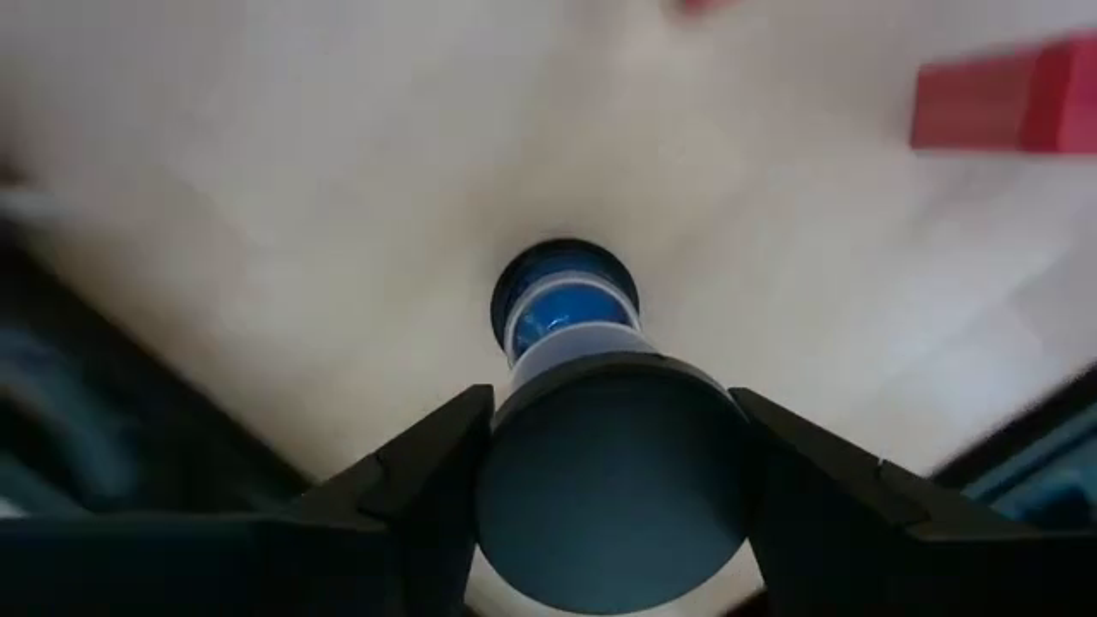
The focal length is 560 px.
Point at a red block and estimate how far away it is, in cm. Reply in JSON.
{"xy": [1007, 101], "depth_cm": 13.7}
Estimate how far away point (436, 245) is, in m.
0.188
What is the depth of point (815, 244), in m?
0.189
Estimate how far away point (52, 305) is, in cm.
18.2
